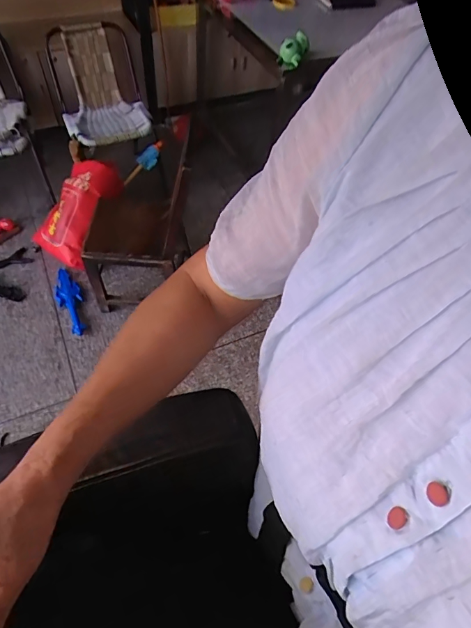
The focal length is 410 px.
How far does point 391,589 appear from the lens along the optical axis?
0.197 metres

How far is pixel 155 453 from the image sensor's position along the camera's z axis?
0.394 m

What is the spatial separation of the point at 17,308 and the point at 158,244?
0.623 m

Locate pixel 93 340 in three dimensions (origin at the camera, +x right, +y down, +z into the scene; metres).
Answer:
(-0.512, 0.097, 1.487)

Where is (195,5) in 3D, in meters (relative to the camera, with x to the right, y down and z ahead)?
(-0.197, -1.513, 2.021)

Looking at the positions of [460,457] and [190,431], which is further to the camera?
[190,431]

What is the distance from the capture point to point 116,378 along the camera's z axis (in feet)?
1.047

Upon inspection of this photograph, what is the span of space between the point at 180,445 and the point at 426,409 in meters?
0.262

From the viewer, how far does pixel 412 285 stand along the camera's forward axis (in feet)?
0.668

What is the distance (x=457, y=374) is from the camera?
0.182 meters

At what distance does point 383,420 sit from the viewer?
0.214m

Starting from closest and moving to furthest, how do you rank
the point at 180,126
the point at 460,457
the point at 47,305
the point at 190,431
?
1. the point at 460,457
2. the point at 190,431
3. the point at 47,305
4. the point at 180,126

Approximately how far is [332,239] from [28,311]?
1558 millimetres

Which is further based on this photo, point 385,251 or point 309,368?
point 309,368

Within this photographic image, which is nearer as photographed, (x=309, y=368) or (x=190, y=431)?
(x=309, y=368)

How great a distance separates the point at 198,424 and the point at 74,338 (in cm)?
119.5

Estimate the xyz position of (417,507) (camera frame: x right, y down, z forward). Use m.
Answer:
(0.088, 0.094, 0.199)

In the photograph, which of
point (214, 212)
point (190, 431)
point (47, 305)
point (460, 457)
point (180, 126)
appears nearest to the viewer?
point (460, 457)

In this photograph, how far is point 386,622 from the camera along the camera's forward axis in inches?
8.07

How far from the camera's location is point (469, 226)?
0.186m

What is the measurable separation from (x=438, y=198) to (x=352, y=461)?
14.2 centimetres

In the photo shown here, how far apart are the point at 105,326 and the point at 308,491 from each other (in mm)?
1367

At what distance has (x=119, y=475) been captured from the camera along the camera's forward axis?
390 mm
